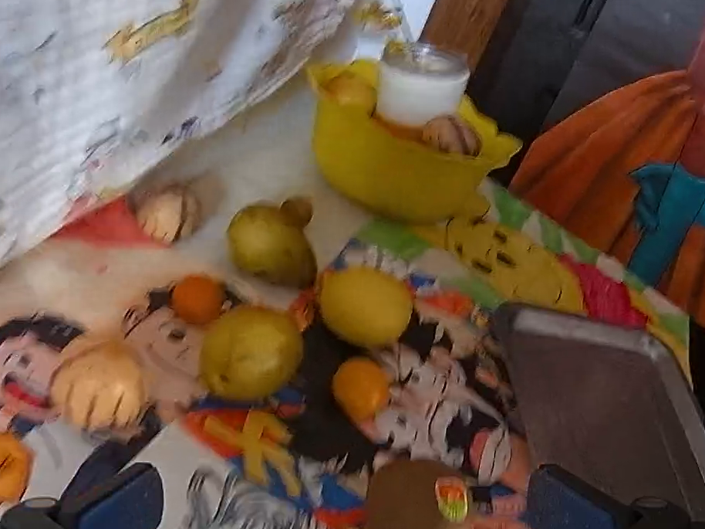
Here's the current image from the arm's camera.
camera-relative depth of the sticker versus the grey tray at (x=603, y=405): farther or closer? Answer: closer
Would the lemon be narrow enough to fit between fingers spread 10 centimetres apart? (Y/N) Answer: Y
In the photo, compared with the yellow bowl at (x=387, y=181), is the sticker down or up? Answer: down
If the lemon were slid to the grey tray at (x=603, y=405), which way would it move in the image, down or up? Answer: down
left or right: which way does the sticker go to reach the grey tray at (x=603, y=405)? Answer: right
